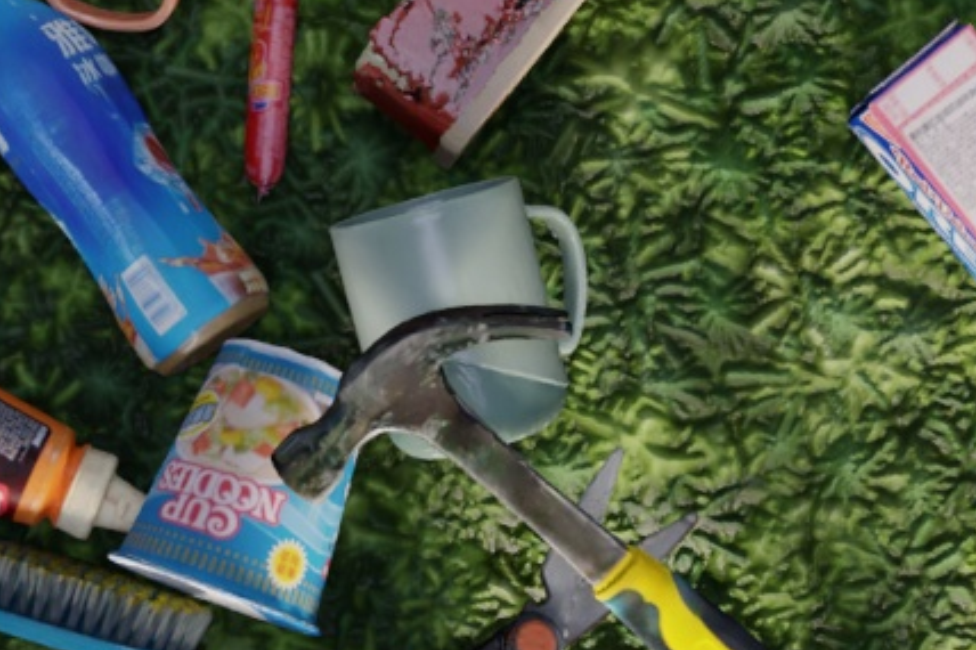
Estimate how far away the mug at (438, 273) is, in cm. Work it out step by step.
Opposite edges: (511, 176), (511, 443)
Physical span ≈ 11.6 cm
Span in the image = 443 - 176 = 267 px
Focal length ≈ 2090 px
Distance from the camera = focal length × physical span / span in the image = 2090 × 11.6 / 267 = 90.8 cm
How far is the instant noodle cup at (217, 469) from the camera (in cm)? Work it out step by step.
Opposite edges: (302, 353), (211, 602)
Physical span ≈ 11.6 cm
Span in the image = √((302 - 211)² + (602 - 353)²) = 265 px
Distance from the camera = focal length × physical span / span in the image = 2090 × 11.6 / 265 = 91.5 cm
